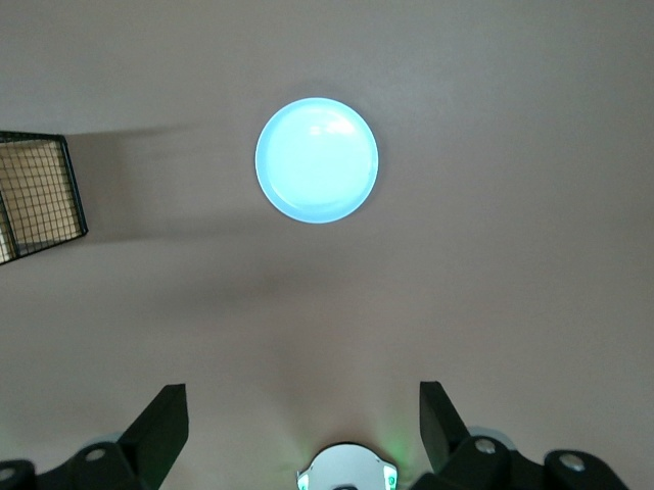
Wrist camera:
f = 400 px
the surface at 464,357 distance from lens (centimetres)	69
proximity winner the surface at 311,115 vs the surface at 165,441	surface at 165,441
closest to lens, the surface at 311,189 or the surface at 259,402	surface at 311,189
